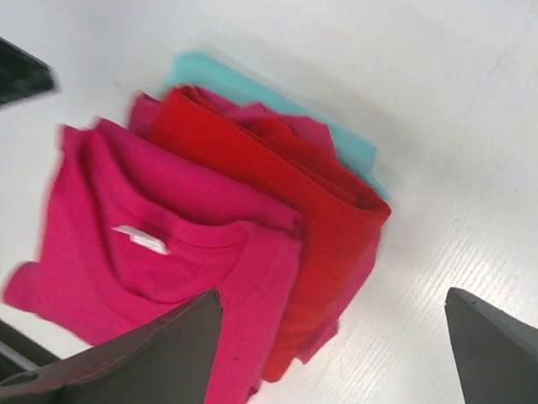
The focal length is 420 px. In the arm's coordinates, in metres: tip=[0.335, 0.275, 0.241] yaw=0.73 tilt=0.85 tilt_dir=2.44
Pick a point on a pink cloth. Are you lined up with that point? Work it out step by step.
Pink cloth: pixel (99, 284)
Going straight down, the gripper lands at: (370, 260)
Error right in the picture ~ -0.204 m
Error up in the picture ~ -0.015 m
Picture right, in the arm's axes = (cos(yaw), sin(yaw)) = (cos(0.73), sin(0.73)) = (0.745, 0.667)
Picture up, in the arm's axes = (-sin(yaw), cos(yaw)) = (-0.667, 0.745)
Move = error right * picture right + error up * picture up = -0.204 * (0.745, 0.667) + (-0.015) * (-0.667, 0.745) = (-0.142, -0.147) m
Target = tip + move = (0.335, 0.275) + (-0.142, -0.147) = (0.193, 0.128) m
Distance to move = sqrt((-0.142)**2 + (-0.147)**2) = 0.204 m
Lined up (within 0.02 m)? 0.204 >= 0.02, so no
